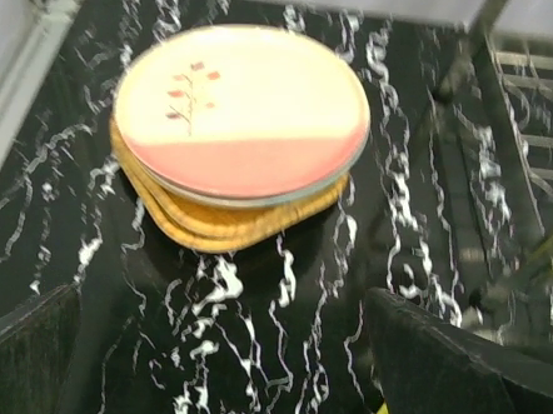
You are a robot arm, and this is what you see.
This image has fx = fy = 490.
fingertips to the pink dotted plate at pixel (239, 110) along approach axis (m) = 0.265
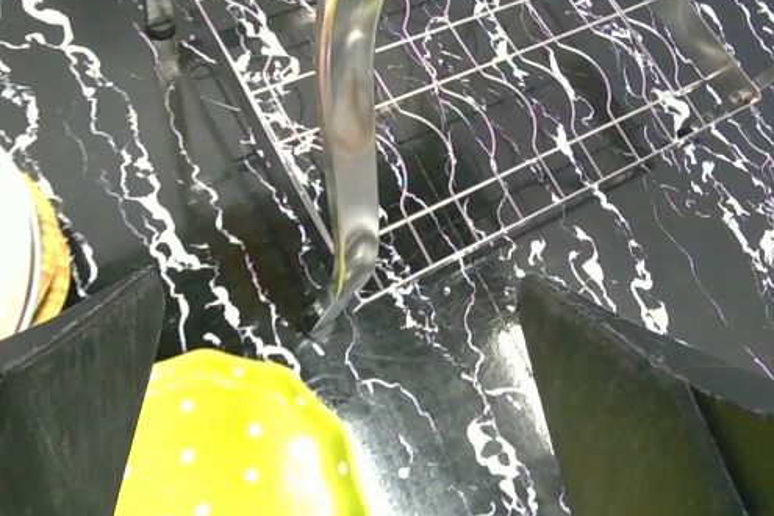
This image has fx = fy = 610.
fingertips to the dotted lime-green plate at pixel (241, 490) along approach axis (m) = 0.024
